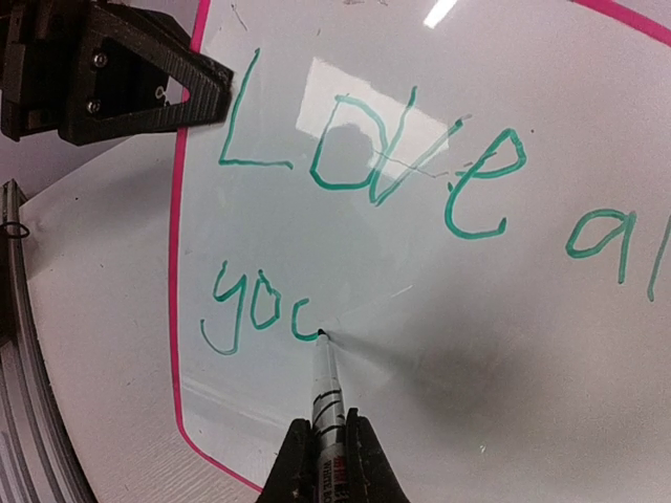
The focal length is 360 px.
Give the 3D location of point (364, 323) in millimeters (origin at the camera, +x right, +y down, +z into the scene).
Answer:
(14, 27, 137)

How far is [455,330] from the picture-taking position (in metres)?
0.122

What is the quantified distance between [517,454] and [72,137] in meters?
0.247

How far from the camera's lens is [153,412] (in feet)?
0.849

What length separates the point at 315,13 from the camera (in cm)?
11.0

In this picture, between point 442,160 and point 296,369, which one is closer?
point 442,160

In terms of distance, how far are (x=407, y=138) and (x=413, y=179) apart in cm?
1.4

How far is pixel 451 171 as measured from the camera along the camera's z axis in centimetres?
10.9

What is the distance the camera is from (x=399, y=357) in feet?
0.441

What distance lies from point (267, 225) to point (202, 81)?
0.211 feet

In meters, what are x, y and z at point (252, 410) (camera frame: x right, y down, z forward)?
(-0.041, 0.085, 0.179)

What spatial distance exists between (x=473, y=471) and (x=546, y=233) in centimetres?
11.0

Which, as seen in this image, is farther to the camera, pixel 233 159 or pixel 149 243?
pixel 149 243

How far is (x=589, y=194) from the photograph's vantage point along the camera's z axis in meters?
0.092

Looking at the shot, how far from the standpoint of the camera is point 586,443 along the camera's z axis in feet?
0.360

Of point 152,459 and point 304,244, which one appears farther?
point 152,459

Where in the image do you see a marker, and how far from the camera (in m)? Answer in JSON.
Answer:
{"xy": [327, 402], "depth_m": 0.098}

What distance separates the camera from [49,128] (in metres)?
0.135
